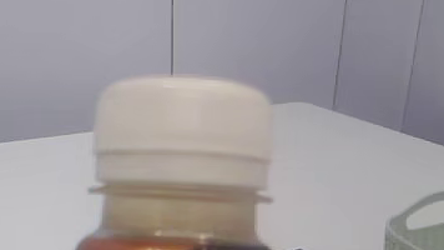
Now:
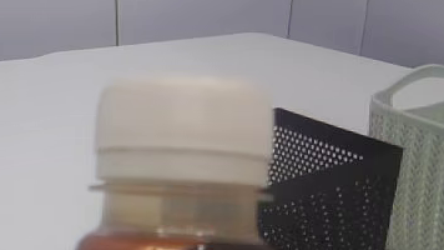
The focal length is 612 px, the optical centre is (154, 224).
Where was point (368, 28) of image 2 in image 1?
[409, 104]
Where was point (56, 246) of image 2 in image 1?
out of view
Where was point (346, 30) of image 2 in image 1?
[388, 104]
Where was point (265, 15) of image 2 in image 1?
[310, 87]
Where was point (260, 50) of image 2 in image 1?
[303, 128]
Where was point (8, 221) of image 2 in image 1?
out of view
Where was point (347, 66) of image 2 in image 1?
[384, 149]
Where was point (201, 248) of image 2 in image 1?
moved
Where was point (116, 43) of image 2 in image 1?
hidden
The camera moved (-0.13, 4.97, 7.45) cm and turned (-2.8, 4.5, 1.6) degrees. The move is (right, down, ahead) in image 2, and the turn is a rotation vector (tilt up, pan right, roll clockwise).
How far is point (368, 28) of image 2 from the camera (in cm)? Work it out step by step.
In image 1: (409, 104)
Lens distortion: small
Corrected for the turn = (409, 104) rotated by (2.8, -4.5, -1.6) degrees = (353, 70)
Disparity in y = 70 − 28 = 42 px
Pixels from centre = 70 − 224 = -154 px
Depth = (focal length × move down − pixels from centre × move ahead) ÷ disparity = (612 × 4.97 − (-154) × 7.45) ÷ 42 = (3041.64 − (-1147.3)) ÷ 42 = 4188.94 ÷ 42 = 99.7 cm
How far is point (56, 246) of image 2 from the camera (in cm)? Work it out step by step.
In image 1: out of view, so can't triangulate
Depth ≈ 38.5 cm
